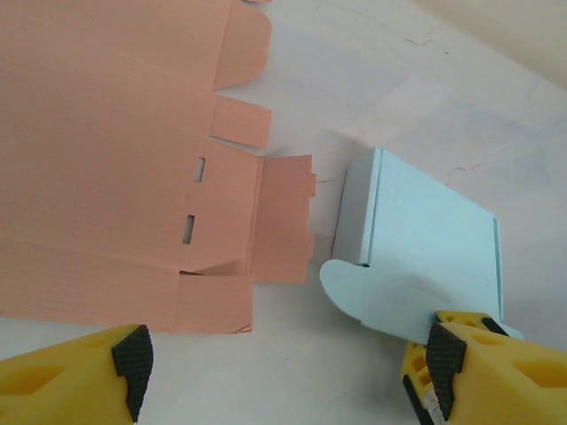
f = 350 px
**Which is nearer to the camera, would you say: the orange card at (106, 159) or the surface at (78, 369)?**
The closer one is the surface at (78, 369).

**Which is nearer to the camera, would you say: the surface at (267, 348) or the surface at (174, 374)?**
The closer one is the surface at (174, 374).

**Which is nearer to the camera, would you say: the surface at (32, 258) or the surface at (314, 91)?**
The closer one is the surface at (32, 258).

